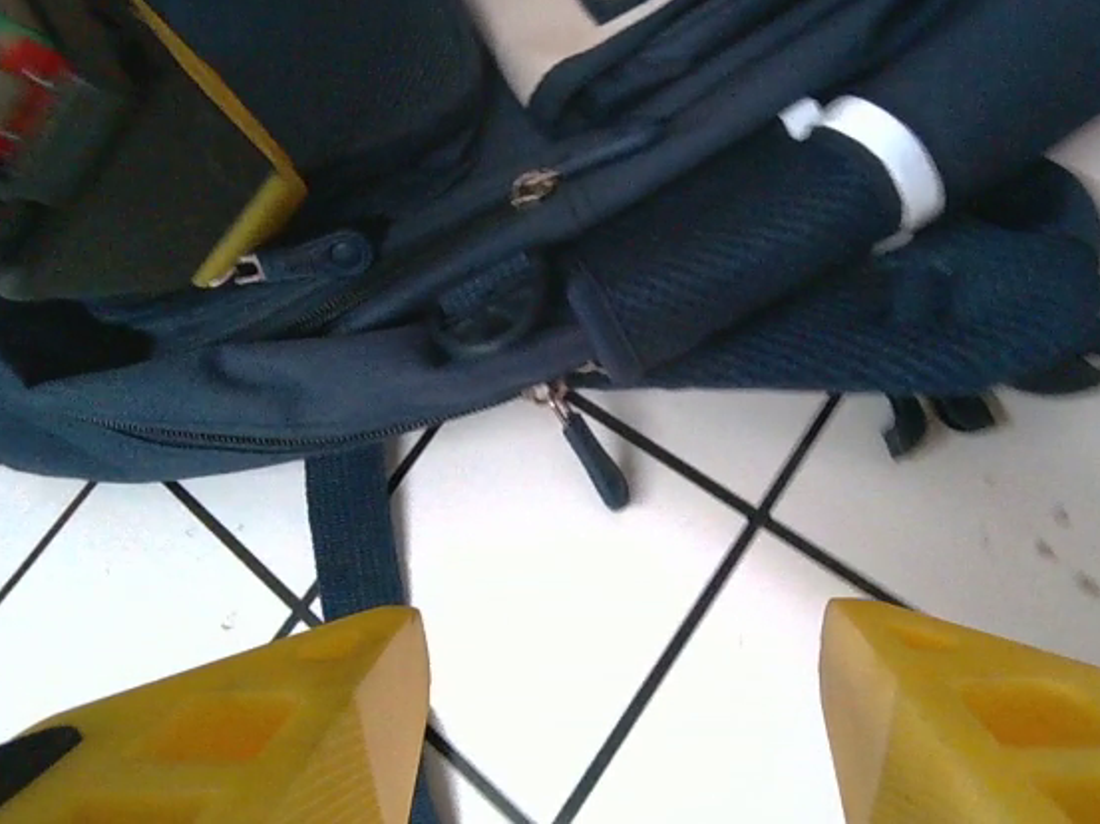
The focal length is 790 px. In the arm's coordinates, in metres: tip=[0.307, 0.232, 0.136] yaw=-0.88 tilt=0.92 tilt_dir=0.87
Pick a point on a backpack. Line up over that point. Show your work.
Backpack: at (822, 249)
Spot straight below the gripper: (727, 683)
Gap right in the picture ≈ 0.035 m
Gap up in the picture ≈ 0.091 m
Picture right, in the arm's axes = (cos(yaw), sin(yaw)) = (cos(-0.88), sin(-0.88)) = (0.637, -0.771)
Picture up, in the arm's axes = (-sin(yaw), cos(yaw)) = (0.771, 0.637)
Move = gap right * picture right + gap up * picture up = 0.035 * (0.637, -0.771) + 0.091 * (0.771, 0.637) = (0.092, 0.031) m
Target = tip + move = (0.307, 0.232) + (0.092, 0.031) = (0.399, 0.263) m
Distance to move = sqrt(0.092^2 + 0.031^2) = 0.097 m
Lined up to begin with (within 0.02 m)? 0.097 >= 0.02, so no
